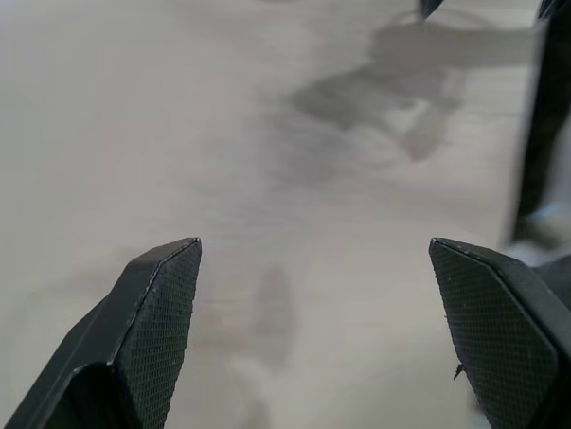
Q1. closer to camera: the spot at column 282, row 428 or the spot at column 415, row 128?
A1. The spot at column 282, row 428.

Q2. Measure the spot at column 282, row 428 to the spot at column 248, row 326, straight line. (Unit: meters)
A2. 0.052 m.

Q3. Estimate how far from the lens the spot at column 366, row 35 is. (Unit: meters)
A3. 0.352 m.

